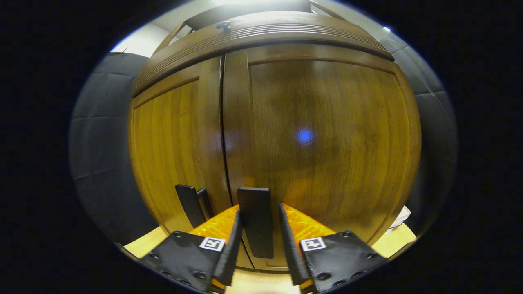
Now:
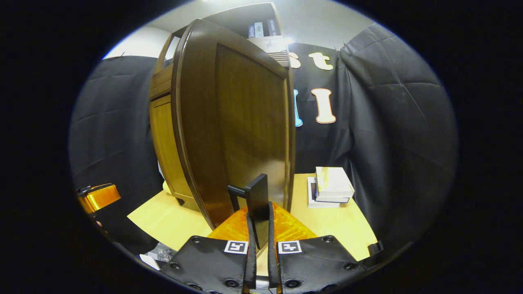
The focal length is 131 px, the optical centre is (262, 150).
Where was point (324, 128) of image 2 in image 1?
hidden
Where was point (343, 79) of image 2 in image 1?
hidden
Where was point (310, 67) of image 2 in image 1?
hidden
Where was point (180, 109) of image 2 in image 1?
moved
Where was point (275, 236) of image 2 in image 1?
on the gripper
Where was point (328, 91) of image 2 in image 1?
hidden
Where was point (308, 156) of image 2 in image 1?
hidden
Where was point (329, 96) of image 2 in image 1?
hidden
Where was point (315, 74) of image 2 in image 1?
hidden
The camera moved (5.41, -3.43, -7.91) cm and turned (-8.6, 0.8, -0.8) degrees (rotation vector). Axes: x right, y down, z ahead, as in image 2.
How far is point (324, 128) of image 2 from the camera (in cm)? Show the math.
Match in image 1: hidden, so can't triangulate
Depth by eye: about 47.9 cm
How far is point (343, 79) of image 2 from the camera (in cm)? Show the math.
Match in image 1: hidden, so can't triangulate
Depth by eye: about 42.3 cm
